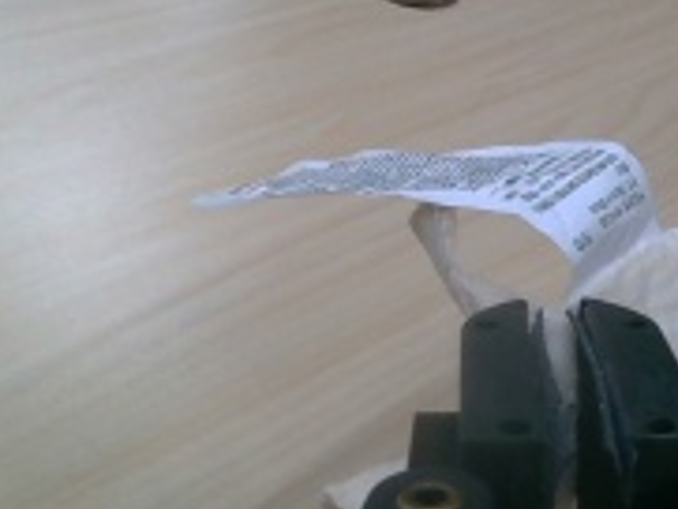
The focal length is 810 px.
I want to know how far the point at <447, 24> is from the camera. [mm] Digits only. 435
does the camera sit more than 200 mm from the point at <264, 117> yes
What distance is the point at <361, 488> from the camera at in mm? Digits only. 211
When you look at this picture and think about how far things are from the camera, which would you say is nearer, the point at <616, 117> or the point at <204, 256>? point at <204, 256>
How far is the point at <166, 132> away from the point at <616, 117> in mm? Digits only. 201
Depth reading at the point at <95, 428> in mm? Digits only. 224
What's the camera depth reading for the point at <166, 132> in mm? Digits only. 334
